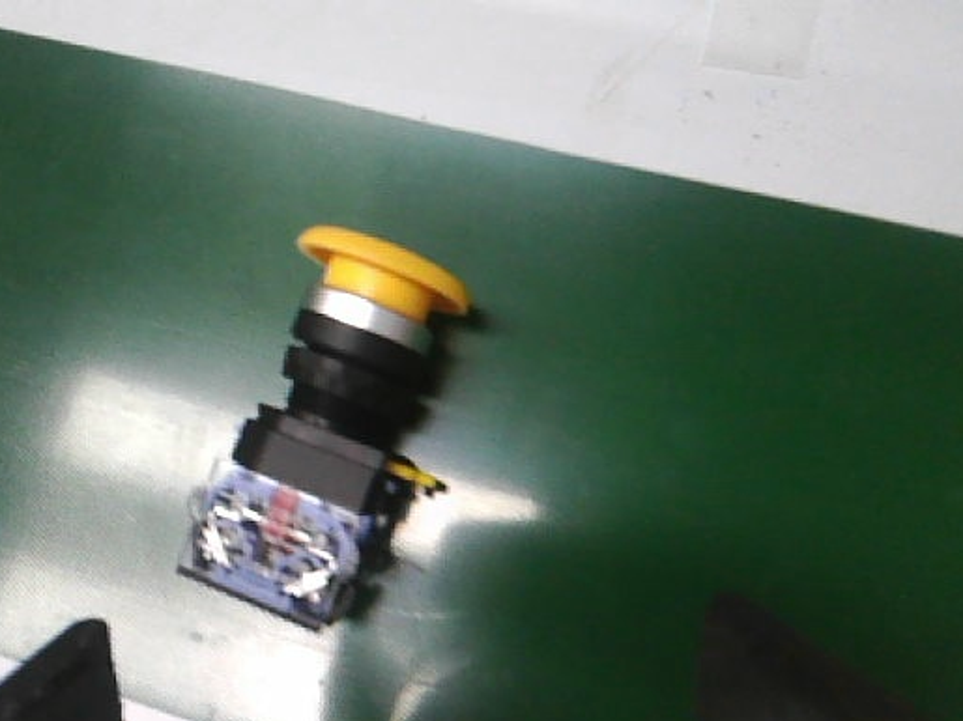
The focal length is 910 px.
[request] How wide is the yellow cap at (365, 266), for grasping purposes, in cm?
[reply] approx. 1cm
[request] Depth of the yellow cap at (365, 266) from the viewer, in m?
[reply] approx. 0.18m
